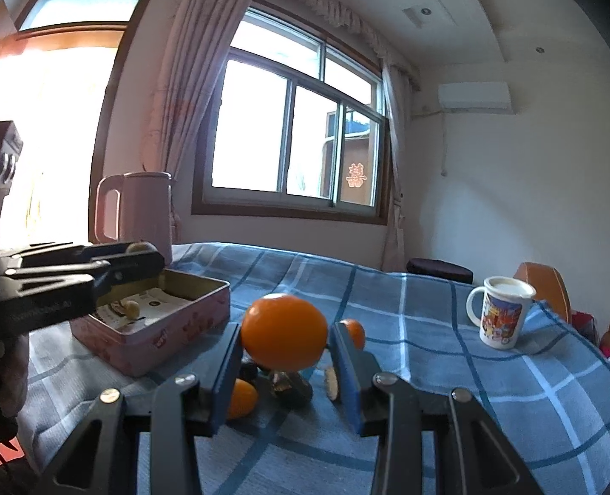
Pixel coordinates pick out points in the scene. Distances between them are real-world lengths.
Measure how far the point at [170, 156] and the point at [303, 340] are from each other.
121.4 centimetres
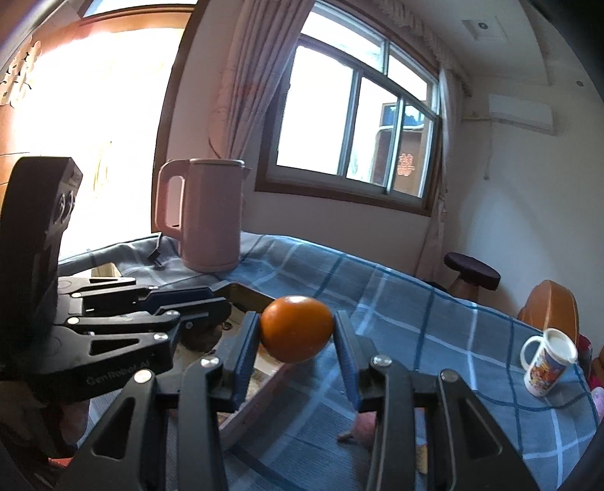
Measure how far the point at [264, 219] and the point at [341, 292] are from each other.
95.9 centimetres
